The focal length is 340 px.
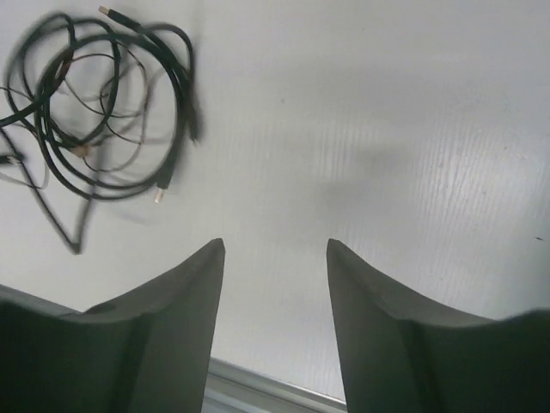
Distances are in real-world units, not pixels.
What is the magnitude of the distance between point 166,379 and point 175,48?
31.5cm

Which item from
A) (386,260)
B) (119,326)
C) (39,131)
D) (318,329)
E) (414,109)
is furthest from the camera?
(39,131)

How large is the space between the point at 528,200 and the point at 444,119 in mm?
87

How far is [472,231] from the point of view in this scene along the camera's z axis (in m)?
0.267

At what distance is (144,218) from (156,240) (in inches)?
1.07

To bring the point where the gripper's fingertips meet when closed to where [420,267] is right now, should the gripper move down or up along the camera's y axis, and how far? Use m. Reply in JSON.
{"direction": "down", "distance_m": 0.033}

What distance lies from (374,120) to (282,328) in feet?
0.701

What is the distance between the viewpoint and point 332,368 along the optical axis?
1.064 feet

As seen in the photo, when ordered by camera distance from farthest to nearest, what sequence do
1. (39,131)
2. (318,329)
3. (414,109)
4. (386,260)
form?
(39,131) → (318,329) → (386,260) → (414,109)

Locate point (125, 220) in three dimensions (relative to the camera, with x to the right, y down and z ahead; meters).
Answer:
(-0.170, 0.015, 0.366)

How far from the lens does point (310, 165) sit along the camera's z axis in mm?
295

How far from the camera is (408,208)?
0.911 feet

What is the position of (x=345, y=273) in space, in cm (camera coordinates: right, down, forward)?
(2.1, 2.1, 10.5)

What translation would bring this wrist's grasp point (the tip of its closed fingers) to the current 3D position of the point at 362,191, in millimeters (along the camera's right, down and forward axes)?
(72, -31, 137)

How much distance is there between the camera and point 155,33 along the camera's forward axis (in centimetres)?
31.9

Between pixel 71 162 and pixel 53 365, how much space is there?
39.9cm

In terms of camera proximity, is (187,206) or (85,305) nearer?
(187,206)

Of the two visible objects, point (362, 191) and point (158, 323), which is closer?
point (158, 323)

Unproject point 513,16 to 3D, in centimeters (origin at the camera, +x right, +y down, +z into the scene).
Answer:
(16.4, -13.3, 23.7)

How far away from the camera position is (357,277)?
0.324 feet

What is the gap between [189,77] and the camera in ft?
1.034

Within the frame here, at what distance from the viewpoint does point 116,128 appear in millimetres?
349

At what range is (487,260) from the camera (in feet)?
0.876

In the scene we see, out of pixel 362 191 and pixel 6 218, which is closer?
pixel 362 191

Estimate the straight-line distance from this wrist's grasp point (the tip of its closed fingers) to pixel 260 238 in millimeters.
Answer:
173

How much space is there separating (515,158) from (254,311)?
0.261 m

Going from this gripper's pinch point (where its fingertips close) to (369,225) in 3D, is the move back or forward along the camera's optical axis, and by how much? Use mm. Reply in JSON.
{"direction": "forward", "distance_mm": 140}
